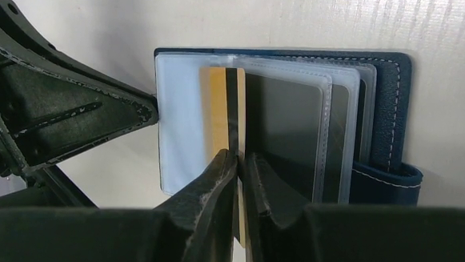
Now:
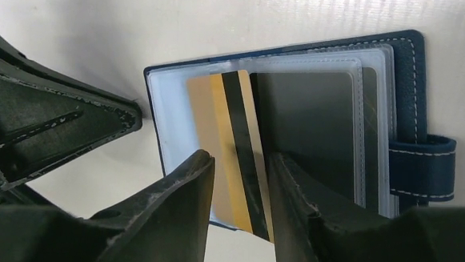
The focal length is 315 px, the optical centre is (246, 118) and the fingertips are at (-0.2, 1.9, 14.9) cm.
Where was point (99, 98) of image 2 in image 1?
[118, 90]
